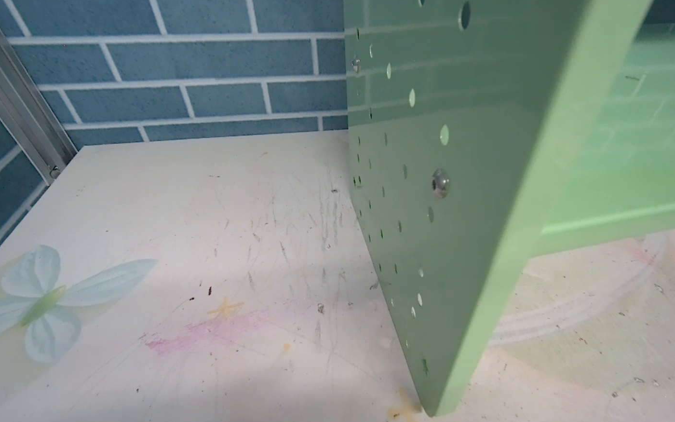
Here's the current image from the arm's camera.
- which is deeper the surface at (292, 243) or the surface at (589, 403)
- The surface at (292, 243)
- So how far away from us is the surface at (603, 329) in this picture?
- 0.194m
- How far off is the surface at (648, 378) from whoever took this picture?
- 0.167m
- Depth of the surface at (580, 360) from the viewer?
- 0.179m
- Give me the range from the camera to the surface at (402, 364).
- 0.186m
- 0.091m — is the surface at (546, 115) closer than that to the camera?
- Yes
- Judging from the image, how far is the surface at (292, 243) from the surface at (648, 378)?
- 0.260m
